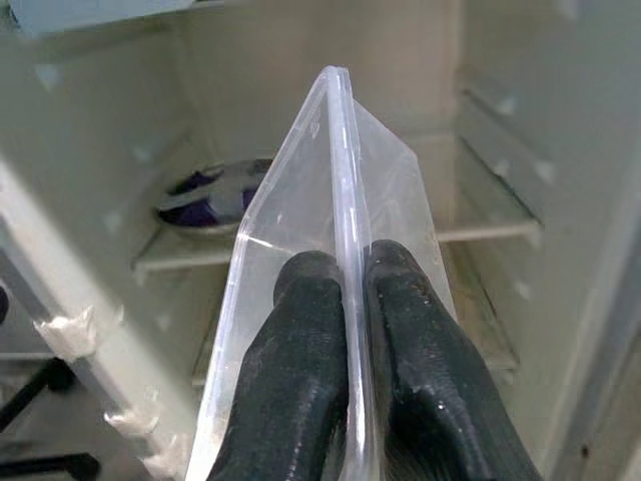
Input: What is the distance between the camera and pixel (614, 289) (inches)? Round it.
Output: 10 in
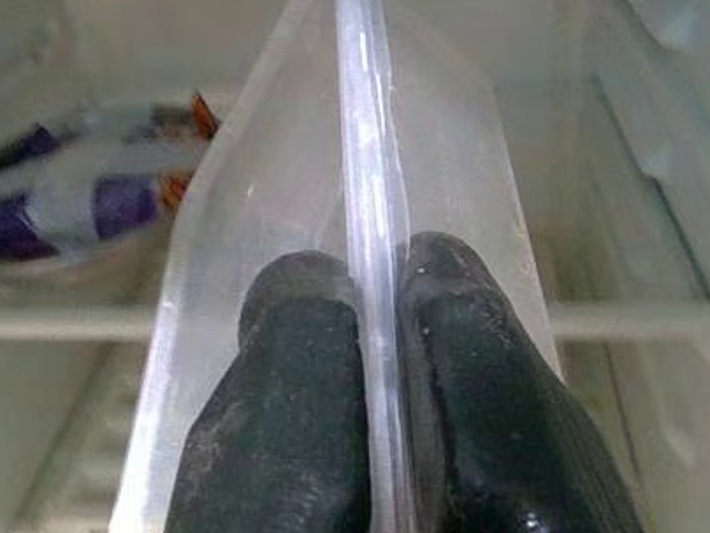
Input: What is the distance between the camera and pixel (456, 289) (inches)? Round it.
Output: 3 in
